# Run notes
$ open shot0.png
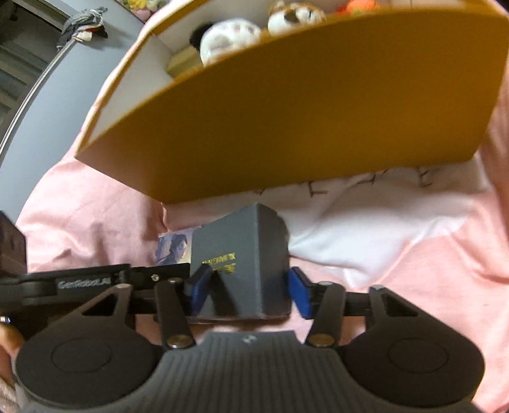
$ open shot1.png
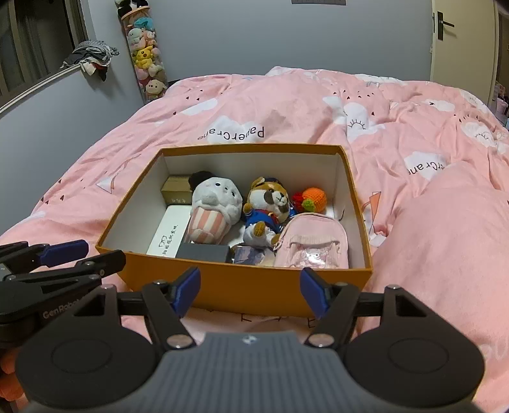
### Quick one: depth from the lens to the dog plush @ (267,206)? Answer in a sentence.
The camera is separated from the dog plush @ (267,206) by 0.35 m.

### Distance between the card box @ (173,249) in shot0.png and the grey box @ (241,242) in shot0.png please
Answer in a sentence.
The card box @ (173,249) in shot0.png and the grey box @ (241,242) in shot0.png are 0.11 m apart.

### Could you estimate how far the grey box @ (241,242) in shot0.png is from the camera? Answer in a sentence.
The distance from the camera to the grey box @ (241,242) in shot0.png is 0.13 m.

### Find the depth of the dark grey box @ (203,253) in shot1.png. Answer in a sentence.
The distance from the camera to the dark grey box @ (203,253) in shot1.png is 0.32 m.

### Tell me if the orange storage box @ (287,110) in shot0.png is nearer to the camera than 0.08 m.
No.

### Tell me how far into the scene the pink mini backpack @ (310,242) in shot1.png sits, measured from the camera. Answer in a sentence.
The scene depth at the pink mini backpack @ (310,242) in shot1.png is 0.28 m.

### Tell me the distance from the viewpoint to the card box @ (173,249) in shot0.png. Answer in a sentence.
The scene depth at the card box @ (173,249) in shot0.png is 0.21 m.

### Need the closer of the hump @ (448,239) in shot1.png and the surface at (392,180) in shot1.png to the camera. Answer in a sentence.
For the hump @ (448,239) in shot1.png versus the surface at (392,180) in shot1.png, closer to the camera is the hump @ (448,239) in shot1.png.

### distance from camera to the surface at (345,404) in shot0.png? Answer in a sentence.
The surface at (345,404) in shot0.png is at a depth of 0.03 m.

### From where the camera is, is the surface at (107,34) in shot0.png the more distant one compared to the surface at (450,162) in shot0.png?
Yes.

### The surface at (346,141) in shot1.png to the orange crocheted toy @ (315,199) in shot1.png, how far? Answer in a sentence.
A straight line from the surface at (346,141) in shot1.png to the orange crocheted toy @ (315,199) in shot1.png would be 0.19 m long.

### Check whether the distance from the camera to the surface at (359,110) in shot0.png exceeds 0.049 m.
Yes.

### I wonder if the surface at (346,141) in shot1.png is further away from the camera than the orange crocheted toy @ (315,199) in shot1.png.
Yes.

